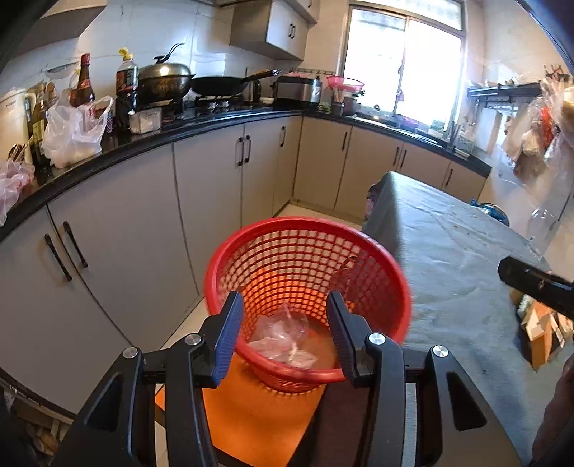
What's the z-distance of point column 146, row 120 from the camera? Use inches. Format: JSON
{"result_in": 17.2}
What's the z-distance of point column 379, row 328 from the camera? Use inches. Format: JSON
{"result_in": 8.3}
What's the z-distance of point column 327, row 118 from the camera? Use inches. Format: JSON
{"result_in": 52.4}
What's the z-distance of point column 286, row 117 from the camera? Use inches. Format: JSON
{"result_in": 45.5}
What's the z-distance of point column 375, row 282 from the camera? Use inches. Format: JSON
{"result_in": 10.0}
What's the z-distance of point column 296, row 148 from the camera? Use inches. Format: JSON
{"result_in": 58.2}
